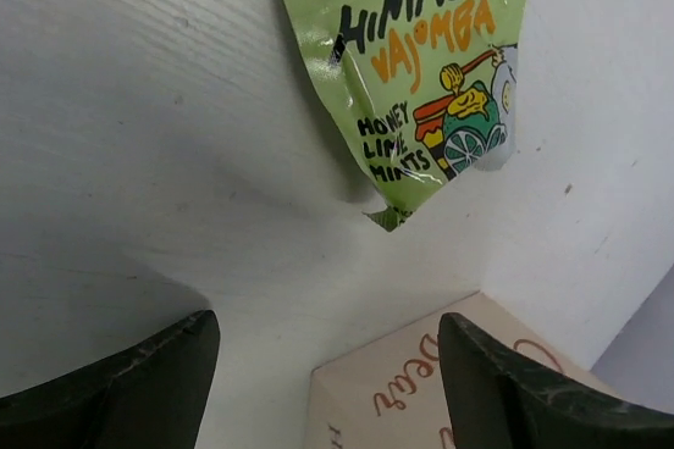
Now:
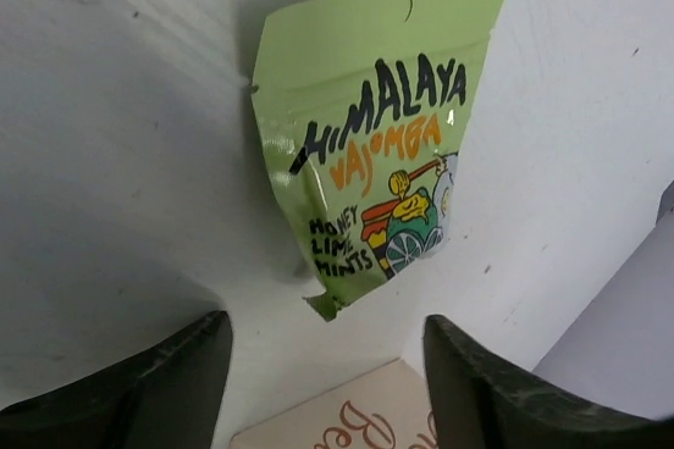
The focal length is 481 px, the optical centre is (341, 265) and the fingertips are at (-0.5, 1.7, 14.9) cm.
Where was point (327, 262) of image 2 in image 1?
[381, 166]
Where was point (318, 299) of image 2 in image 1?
[380, 214]
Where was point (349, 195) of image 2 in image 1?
[397, 90]
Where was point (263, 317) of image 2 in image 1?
[327, 241]
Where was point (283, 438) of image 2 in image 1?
[364, 371]
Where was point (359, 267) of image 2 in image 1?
[416, 168]
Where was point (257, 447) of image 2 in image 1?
[338, 380]
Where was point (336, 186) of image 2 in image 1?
[380, 78]
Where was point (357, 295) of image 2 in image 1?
[418, 201]
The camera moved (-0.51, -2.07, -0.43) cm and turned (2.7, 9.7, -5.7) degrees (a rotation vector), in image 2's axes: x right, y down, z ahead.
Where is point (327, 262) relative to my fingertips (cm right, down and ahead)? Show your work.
In image 1: (381, 166)
Lens distortion: small
With the camera's turn undone = (381, 166) rotated by (-2.7, -9.7, 5.7) degrees = (308, 190)
Shift in y = 190 - 262 = -72 px
Pixels from centre = 190 - 265 = -75 px
Depth = (focal length * move down - pixels from centre * move ahead) / shift = (481 * (-2.07) - (-75) * (-0.43)) / (-72) = (-995.67 - 32.25) / (-72) = -1027.92 / (-72) = 14.3 cm
Right of the camera = (x - centre x) * depth / focal length = (327 - 341) * 14.3 / 481 = -0.4 cm
Down from the camera = (y - centre y) * depth / focal length = (262 - 265) * 14.3 / 481 = -0.1 cm
Offset = (right, down, depth) - fingertips = (-0.4, -0.1, 14.3) - (-0.5, 1.7, 14.9) = (0.1, -1.8, -0.6) cm
Between the fingers? maybe
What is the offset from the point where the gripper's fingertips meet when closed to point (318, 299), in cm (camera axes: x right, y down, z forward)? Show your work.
In image 1: (380, 214)
Lens distortion: small
With the camera's turn undone = (380, 214) rotated by (-2.7, -9.7, 5.7) degrees = (302, 237)
Shift in y = 237 - 299 = -62 px
Pixels from centre = 237 - 265 = -28 px
Depth = (focal length * move down - pixels from centre * move ahead) / shift = (481 * (-2.07) - (-28) * (-0.43)) / (-62) = (-995.67 - 12.04) / (-62) = -1007.71 / (-62) = 16.3 cm
Right of the camera = (x - centre x) * depth / focal length = (318 - 341) * 16.3 / 481 = -0.8 cm
Down from the camera = (y - centre y) * depth / focal length = (299 - 265) * 16.3 / 481 = 1.2 cm
Offset = (right, down, depth) - fingertips = (-0.8, 1.2, 16.3) - (-0.5, 1.7, 14.9) = (-0.3, -0.5, 1.4) cm
Between the fingers? maybe
